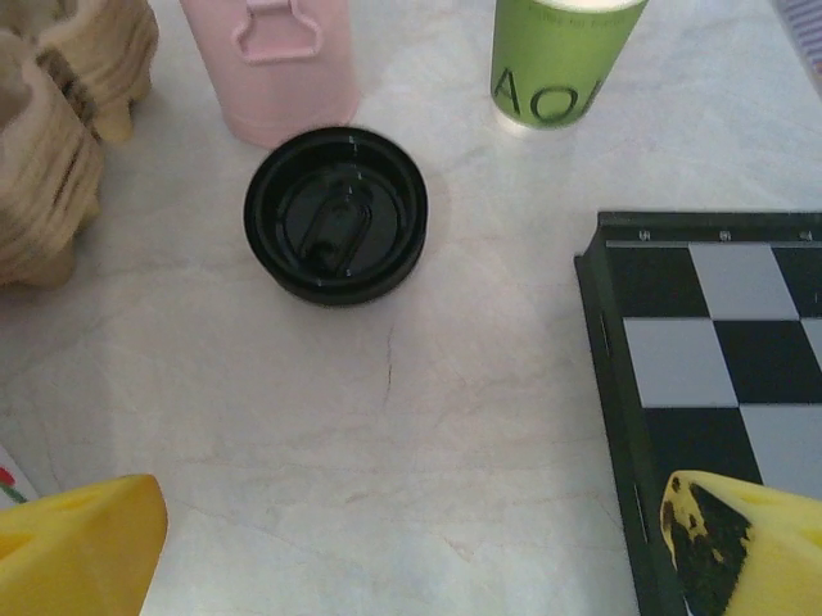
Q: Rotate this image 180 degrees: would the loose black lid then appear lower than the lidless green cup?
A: no
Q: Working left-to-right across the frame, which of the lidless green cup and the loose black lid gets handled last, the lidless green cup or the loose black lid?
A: the lidless green cup
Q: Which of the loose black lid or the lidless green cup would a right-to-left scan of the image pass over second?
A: the loose black lid
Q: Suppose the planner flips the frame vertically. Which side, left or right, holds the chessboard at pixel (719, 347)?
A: right
